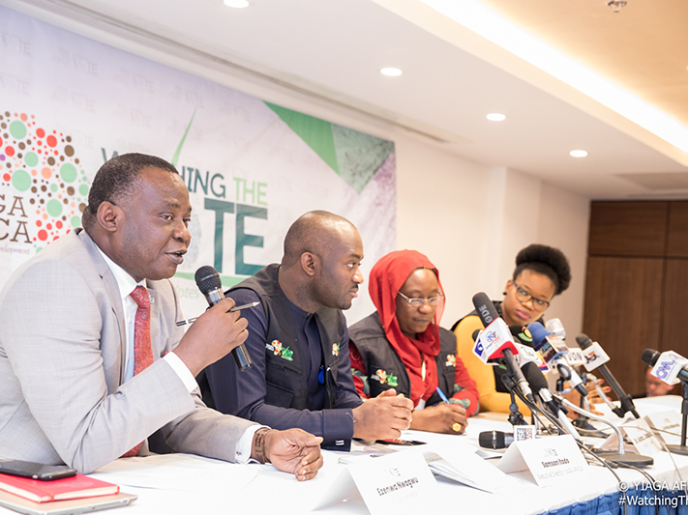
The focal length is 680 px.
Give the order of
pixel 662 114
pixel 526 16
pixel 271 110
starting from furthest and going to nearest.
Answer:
1. pixel 662 114
2. pixel 271 110
3. pixel 526 16

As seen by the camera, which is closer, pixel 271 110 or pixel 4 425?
pixel 4 425

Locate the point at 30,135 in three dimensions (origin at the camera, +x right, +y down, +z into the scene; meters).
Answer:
(-1.43, -0.56, 3.12)

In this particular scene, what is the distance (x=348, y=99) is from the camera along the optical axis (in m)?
4.36

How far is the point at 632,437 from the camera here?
7.27ft

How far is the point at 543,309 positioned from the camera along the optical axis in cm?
377

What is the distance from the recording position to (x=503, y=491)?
1.62m

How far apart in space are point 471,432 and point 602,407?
1210 mm

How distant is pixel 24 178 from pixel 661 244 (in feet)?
21.8

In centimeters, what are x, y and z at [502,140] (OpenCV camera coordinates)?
(122, -90, 526)

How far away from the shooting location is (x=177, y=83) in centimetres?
375

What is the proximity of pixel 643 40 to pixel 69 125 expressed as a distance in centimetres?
304

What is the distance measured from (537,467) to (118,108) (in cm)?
270

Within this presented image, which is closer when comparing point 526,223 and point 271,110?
point 271,110

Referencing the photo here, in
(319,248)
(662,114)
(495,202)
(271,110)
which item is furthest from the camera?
(495,202)

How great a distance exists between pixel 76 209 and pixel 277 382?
169 cm

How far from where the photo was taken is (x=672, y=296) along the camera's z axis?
7.44m

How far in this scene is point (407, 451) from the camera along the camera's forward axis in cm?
156

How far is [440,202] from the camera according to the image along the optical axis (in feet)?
18.9

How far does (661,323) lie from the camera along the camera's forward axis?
747 cm

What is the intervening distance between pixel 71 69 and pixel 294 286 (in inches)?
69.1

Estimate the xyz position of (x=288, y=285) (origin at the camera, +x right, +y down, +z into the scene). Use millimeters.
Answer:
(-191, 97, 2365)

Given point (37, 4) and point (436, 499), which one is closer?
point (436, 499)
